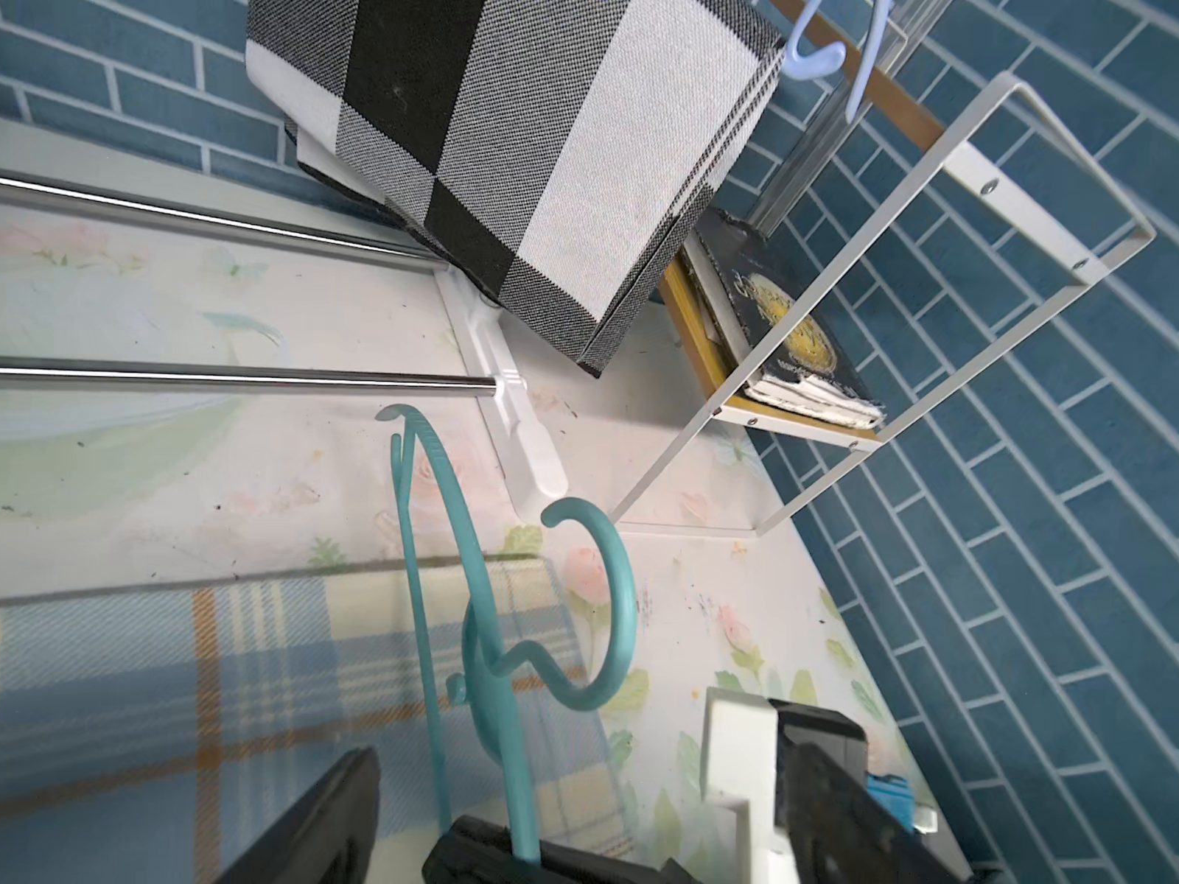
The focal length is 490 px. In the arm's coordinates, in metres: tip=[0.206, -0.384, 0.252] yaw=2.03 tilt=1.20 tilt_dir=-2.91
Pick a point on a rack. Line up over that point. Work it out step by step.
Rack: at (952, 155)
Where the gripper would land: (351, 838)
Offset right in the picture ≈ 0.143 m
Offset up in the picture ≈ 0.230 m
Picture right, in the arm's axes = (cos(yaw), sin(yaw)) = (cos(2.03), sin(2.03)) = (-0.443, 0.896)
Picture up, in the arm's axes = (-sin(yaw), cos(yaw)) = (-0.896, -0.443)
Move = offset right × picture right + offset up × picture up = 0.143 × (-0.443, 0.896) + 0.230 × (-0.896, -0.443) = (-0.269, 0.026) m
New position = tip + move = (0.206, -0.384) + (-0.269, 0.026) = (-0.063, -0.358) m
Length of the move = √((-0.269)² + 0.026²) = 0.270 m
Lined up already (within 0.02 m)? 0.270 ≥ 0.02, so no
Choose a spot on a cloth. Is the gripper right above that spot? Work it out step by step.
Cloth: at (549, 127)
Where the gripper would land: (351, 838)
Offset right in the picture ≈ -0.014 m (measured in the arm's xy plane; from this camera angle, the point appears right of the landing spot)
Offset up in the picture ≈ 0.315 m
Picture right, in the arm's axes = (cos(yaw), sin(yaw)) = (cos(2.03), sin(2.03)) = (-0.443, 0.896)
Picture up, in the arm's axes = (-sin(yaw), cos(yaw)) = (-0.896, -0.443)
Move = offset right × picture right + offset up × picture up = -0.014 × (-0.443, 0.896) + 0.315 × (-0.896, -0.443) = (-0.276, -0.152) m
New position = tip + move = (0.206, -0.384) + (-0.276, -0.152) = (-0.070, -0.536) m
Length of the move = √((-0.276)² + (-0.152)²) = 0.315 m
Lined up (within 0.02 m)? 0.315 ≥ 0.02, so no
